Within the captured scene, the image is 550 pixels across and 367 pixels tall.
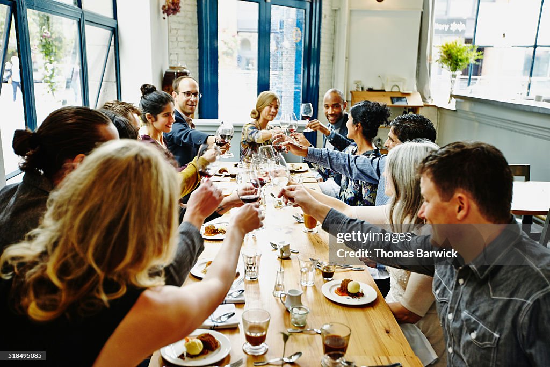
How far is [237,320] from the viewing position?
1.52 m

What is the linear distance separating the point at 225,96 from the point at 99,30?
2480 mm

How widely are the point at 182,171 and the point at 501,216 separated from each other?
1328 mm

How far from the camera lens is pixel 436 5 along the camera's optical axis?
7.54 meters

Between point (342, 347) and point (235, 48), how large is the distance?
19.5 feet

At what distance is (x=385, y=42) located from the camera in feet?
23.9

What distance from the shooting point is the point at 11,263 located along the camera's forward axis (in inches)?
41.3

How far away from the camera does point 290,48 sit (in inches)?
277

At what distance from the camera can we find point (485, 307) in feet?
4.21

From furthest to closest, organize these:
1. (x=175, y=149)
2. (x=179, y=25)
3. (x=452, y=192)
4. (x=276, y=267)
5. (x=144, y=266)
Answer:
(x=179, y=25)
(x=175, y=149)
(x=276, y=267)
(x=452, y=192)
(x=144, y=266)

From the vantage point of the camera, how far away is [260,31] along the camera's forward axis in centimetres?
671

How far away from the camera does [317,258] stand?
195 centimetres

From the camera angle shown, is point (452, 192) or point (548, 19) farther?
point (548, 19)

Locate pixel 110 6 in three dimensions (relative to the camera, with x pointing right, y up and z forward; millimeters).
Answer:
(-1737, 1870, 4836)

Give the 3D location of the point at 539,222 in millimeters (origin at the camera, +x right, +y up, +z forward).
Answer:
(2745, -407, 4758)

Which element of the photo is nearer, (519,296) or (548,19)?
(519,296)

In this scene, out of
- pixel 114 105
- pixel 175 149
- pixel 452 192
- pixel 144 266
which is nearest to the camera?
pixel 144 266

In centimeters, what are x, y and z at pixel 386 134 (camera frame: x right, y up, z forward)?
(184, 81, 752)

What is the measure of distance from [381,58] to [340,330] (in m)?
6.67

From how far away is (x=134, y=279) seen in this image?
1012 millimetres

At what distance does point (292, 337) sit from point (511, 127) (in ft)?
16.2

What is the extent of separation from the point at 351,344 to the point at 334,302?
0.28 m

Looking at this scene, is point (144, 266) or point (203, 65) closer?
point (144, 266)
